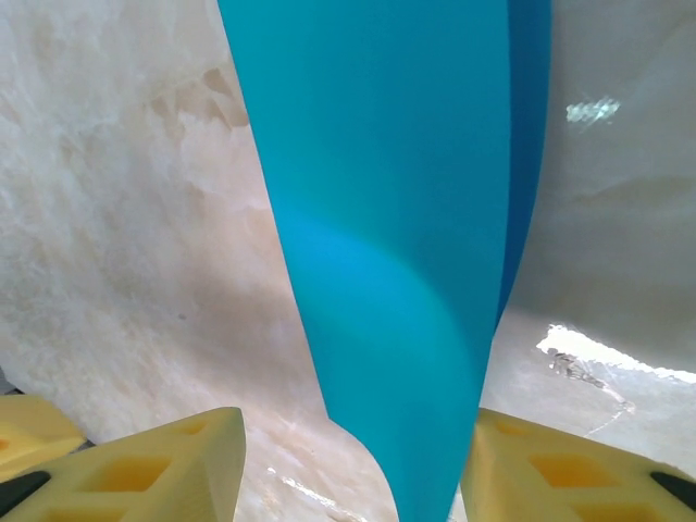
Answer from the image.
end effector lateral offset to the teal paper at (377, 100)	7 millimeters right.
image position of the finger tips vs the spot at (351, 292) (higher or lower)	Lower.
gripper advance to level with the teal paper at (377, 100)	52 millimeters.
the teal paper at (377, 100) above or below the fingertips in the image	Above.
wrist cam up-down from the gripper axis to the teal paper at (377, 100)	63 millimeters up.
